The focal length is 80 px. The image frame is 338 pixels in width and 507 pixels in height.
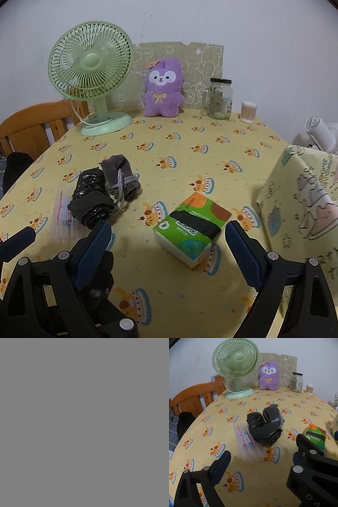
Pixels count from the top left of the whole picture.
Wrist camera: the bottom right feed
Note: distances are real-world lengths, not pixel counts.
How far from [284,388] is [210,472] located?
62.9cm

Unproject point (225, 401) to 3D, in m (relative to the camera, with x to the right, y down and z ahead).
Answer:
(-0.141, -0.107, 0.391)

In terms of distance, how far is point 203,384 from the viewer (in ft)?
1.831

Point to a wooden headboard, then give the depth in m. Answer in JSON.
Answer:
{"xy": [194, 398], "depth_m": 0.628}

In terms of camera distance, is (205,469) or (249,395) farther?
(249,395)

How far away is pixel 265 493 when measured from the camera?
0.291 ft

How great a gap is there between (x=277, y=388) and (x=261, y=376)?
0.473 feet

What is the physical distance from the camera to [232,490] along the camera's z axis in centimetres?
9.5

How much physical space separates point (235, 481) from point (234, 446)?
77 millimetres

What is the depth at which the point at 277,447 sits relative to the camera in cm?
15.8

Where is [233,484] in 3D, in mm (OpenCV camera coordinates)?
(-36, 101, 104)

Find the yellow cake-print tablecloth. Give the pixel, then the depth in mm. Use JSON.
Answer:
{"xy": [236, 469], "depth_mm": 128}

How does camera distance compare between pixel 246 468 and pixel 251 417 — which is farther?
pixel 251 417

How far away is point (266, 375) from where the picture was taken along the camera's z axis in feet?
1.502

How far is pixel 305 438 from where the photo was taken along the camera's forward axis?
0.275ft

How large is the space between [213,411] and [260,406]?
196mm

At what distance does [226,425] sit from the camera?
0.232 meters

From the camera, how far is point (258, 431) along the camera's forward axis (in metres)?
0.142

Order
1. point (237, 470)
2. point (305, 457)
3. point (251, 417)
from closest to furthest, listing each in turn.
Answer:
point (305, 457) < point (237, 470) < point (251, 417)

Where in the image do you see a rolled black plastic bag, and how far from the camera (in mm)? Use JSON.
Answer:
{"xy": [261, 430], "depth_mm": 140}
